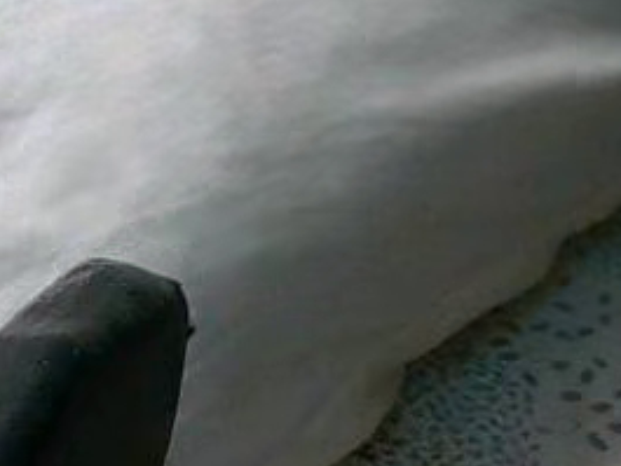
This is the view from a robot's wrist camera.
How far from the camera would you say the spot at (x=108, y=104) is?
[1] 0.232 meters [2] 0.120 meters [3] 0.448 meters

1

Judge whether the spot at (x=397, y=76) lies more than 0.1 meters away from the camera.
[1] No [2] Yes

2

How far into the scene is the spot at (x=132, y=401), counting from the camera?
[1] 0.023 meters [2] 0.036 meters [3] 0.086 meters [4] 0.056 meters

3

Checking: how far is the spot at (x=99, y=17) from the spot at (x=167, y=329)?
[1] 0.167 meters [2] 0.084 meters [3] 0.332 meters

1

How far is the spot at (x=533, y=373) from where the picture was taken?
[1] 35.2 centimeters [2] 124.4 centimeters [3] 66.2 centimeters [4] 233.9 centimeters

1

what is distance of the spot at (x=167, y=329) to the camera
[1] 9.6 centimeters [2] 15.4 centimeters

1

